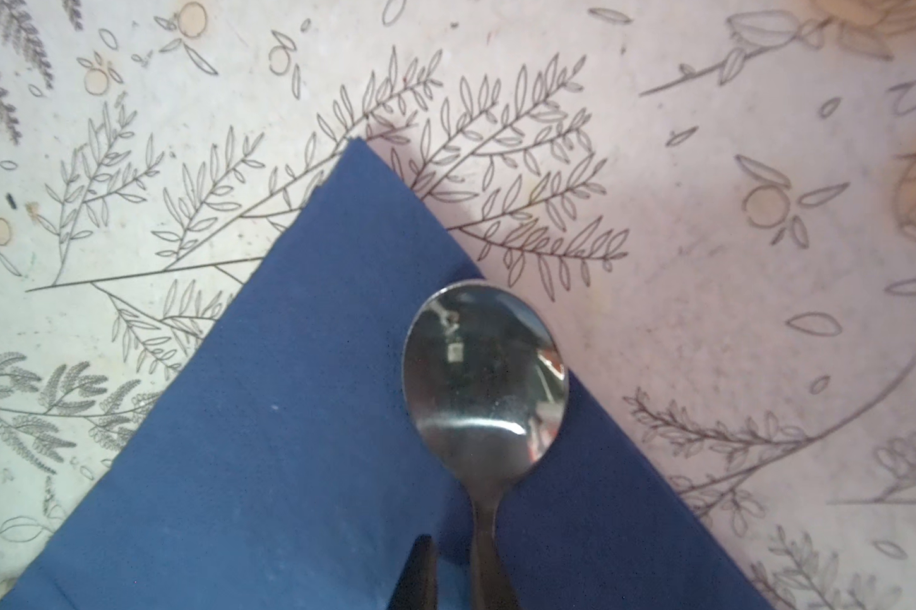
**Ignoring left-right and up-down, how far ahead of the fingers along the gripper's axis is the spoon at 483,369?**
~0.009 metres

